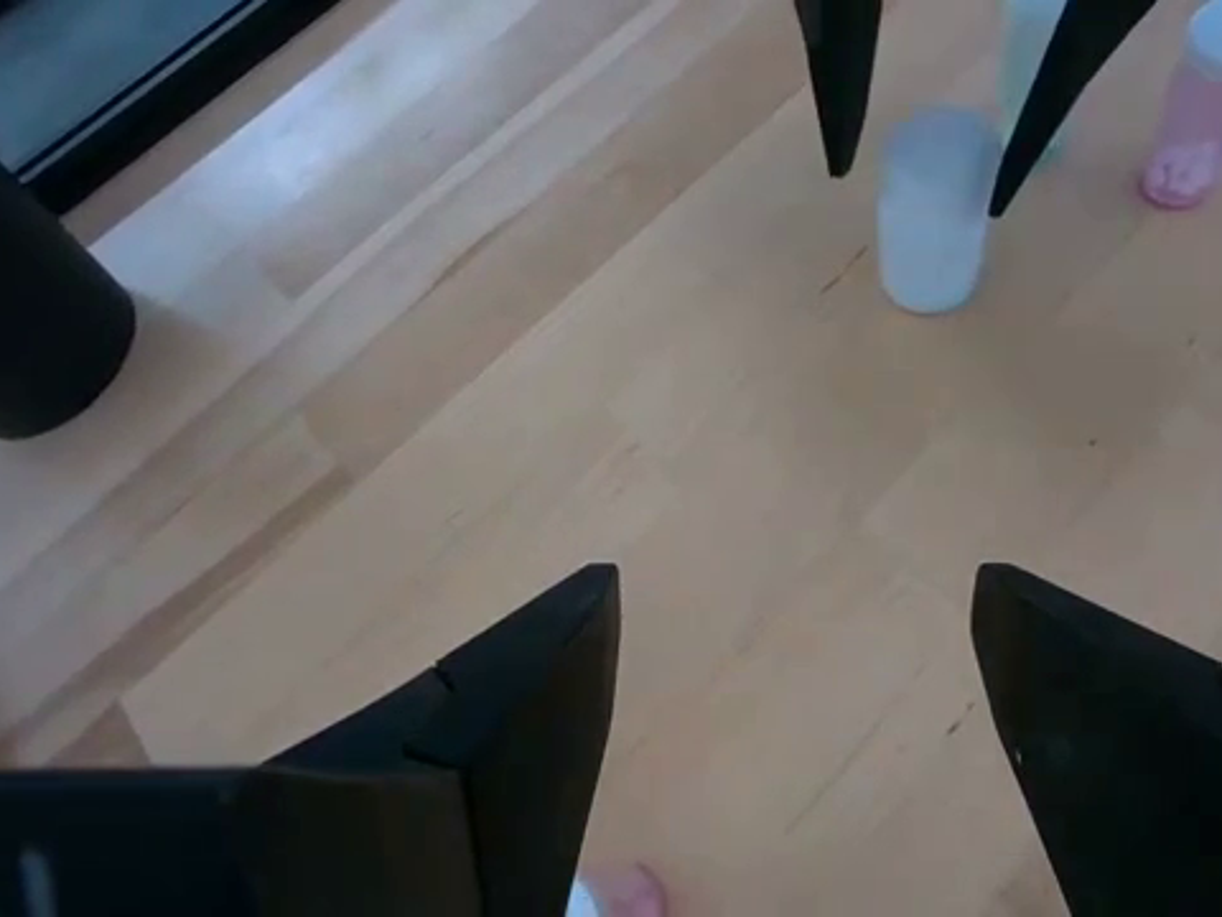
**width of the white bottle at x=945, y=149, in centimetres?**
3.2 cm

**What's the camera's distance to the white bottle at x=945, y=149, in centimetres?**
23.3 cm

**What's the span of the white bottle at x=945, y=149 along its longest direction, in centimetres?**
6.5 cm

